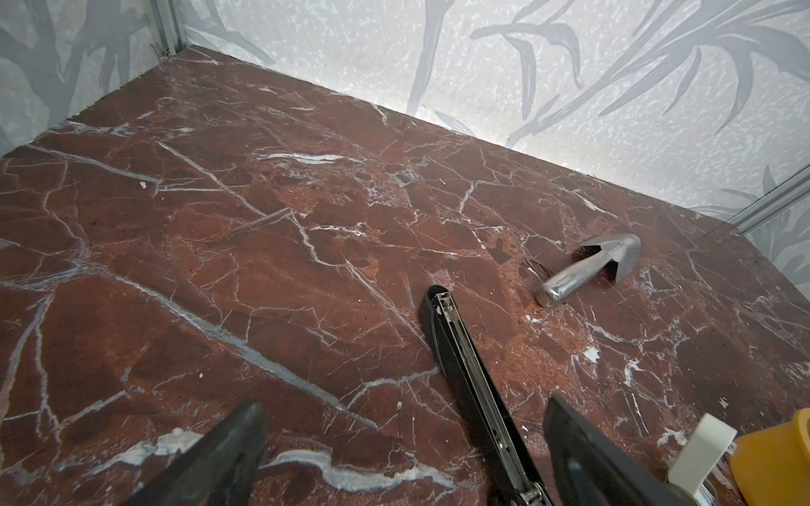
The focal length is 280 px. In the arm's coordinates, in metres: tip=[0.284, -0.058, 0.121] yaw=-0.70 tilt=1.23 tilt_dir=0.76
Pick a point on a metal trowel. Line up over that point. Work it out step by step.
Metal trowel: pixel (595, 267)
Spot straight below the gripper: (348, 470)
Offset right in the image: about 0.262 m
Offset up in the image: about 0.184 m
Image right, in the arm's axes = (cos(yaw), sin(yaw)) = (cos(-0.70), sin(-0.70)) = (0.765, -0.644)
Image up, in the arm's axes = (-sin(yaw), cos(yaw)) = (0.644, 0.765)
Move = offset right * image right + offset up * image up = 0.262 * (0.765, -0.644) + 0.184 * (0.644, 0.765) = (0.319, -0.028) m
Target = tip + move = (0.284, -0.058) + (0.319, -0.028) = (0.603, -0.086) m
Distance to move = sqrt(0.319^2 + (-0.028)^2) = 0.320 m
Lined up to begin with (within 0.02 m)? 0.320 >= 0.02, so no
